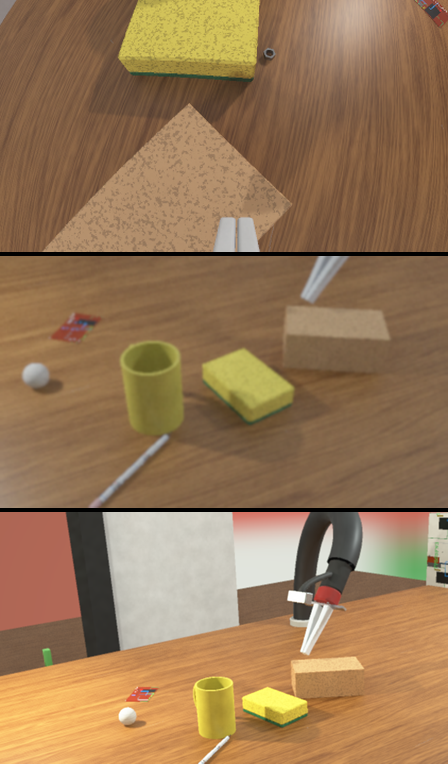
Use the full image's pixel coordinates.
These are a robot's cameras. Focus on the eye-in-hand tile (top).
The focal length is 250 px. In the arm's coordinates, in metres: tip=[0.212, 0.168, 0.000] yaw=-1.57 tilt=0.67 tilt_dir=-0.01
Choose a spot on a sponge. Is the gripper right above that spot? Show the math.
Sponge: pixel (192, 36)
Spot straight below the gripper: (235, 226)
Offset right in the picture ≈ -0.036 m
Offset up in the picture ≈ 0.136 m
Picture right, in the arm's axes = (cos(yaw), sin(yaw)) = (cos(-1.57), sin(-1.57)) = (0.001, -1.000)
Picture up, in the arm's axes = (-sin(yaw), cos(yaw)) = (1.000, 0.001)
Move = offset right × picture right + offset up × picture up = -0.036 × (0.001, -1.000) + 0.136 × (1.000, 0.001) = (0.136, 0.036) m
Goal = tip + move = (0.212, 0.168) + (0.136, 0.036) = (0.348, 0.204) m
Length of the move = √(0.136² + 0.036²) = 0.141 m
Lined up (within 0.02 m)? 0.141 ≥ 0.02, so no
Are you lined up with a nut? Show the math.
Nut: pixel (269, 51)
Spot straight below the gripper: (235, 226)
Offset right in the picture ≈ 0.029 m
Offset up in the picture ≈ 0.142 m
Picture right, in the arm's axes = (cos(yaw), sin(yaw)) = (cos(-1.57), sin(-1.57)) = (0.001, -1.000)
Picture up, in the arm's axes = (-sin(yaw), cos(yaw)) = (1.000, 0.001)
Move = offset right × picture right + offset up × picture up = 0.029 × (0.001, -1.000) + 0.142 × (1.000, 0.001) = (0.142, -0.029) m
Goal = tip + move = (0.212, 0.168) + (0.142, -0.029) = (0.354, 0.139) m
Length of the move = √(0.142² + (-0.029)²) = 0.145 m
Lined up (within 0.02 m)? 0.145 ≥ 0.02, so no
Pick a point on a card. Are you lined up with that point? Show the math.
Card: pixel (424, 0)
Spot straight below the gripper: (235, 226)
Offset right in the picture ≈ 0.266 m
Offset up in the picture ≈ 0.259 m
Picture right, in the arm's axes = (cos(yaw), sin(yaw)) = (cos(-1.57), sin(-1.57)) = (0.001, -1.000)
Picture up, in the arm's axes = (-sin(yaw), cos(yaw)) = (1.000, 0.001)
Move = offset right × picture right + offset up × picture up = 0.266 × (0.001, -1.000) + 0.259 × (1.000, 0.001) = (0.259, -0.266) m
Goal = tip + move = (0.212, 0.168) + (0.259, -0.266) = (0.471, -0.098) m
Length of the move = √(0.259² + (-0.266)²) = 0.371 m
Lined up (within 0.02 m)? 0.371 ≥ 0.02, so no
